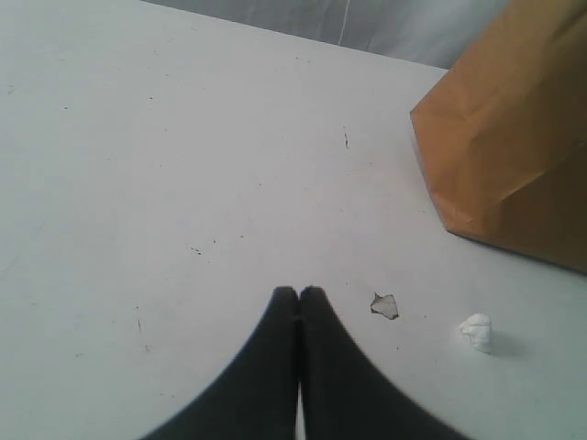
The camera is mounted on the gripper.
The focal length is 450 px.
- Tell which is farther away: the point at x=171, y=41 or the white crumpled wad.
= point at x=171, y=41
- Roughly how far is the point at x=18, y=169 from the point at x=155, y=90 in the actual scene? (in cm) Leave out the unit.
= 17.4
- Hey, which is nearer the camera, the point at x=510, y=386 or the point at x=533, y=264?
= point at x=510, y=386
